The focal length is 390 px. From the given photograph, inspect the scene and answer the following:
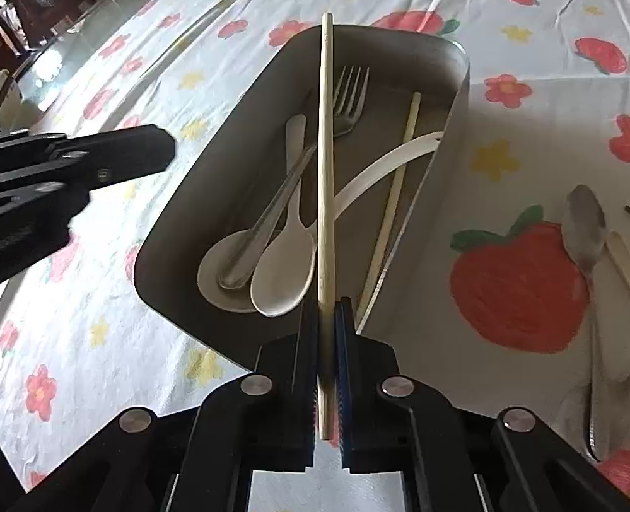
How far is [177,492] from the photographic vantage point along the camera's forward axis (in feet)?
0.177

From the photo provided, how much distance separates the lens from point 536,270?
0.602ft

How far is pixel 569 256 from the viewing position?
180 mm

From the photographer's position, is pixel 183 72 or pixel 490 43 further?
pixel 183 72

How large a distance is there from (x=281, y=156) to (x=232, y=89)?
4.10 inches

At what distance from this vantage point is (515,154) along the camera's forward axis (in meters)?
0.214

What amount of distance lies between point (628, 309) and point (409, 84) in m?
0.202

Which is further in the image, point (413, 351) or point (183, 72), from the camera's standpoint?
point (183, 72)

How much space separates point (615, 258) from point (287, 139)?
0.219 m

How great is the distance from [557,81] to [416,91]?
0.370ft

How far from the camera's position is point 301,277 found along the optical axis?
186 mm

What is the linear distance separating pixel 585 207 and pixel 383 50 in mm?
164

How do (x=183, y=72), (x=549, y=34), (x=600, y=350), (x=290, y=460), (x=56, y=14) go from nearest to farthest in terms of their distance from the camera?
(x=290, y=460) < (x=600, y=350) < (x=549, y=34) < (x=183, y=72) < (x=56, y=14)

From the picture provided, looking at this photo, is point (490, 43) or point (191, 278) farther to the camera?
point (490, 43)

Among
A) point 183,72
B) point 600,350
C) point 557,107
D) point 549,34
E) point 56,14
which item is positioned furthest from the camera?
point 56,14

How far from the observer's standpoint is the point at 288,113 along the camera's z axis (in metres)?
0.258

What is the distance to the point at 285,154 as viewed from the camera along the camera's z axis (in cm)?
26.0

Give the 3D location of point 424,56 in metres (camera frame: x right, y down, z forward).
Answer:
(0.069, -0.125, 0.215)

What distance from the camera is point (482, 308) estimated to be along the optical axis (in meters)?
0.185

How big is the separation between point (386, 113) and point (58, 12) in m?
1.774

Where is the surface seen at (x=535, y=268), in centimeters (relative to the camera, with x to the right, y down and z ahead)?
(11.7, 0.9, 18.4)

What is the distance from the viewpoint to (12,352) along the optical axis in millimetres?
262

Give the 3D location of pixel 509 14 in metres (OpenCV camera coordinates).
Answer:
(0.176, -0.213, 0.267)
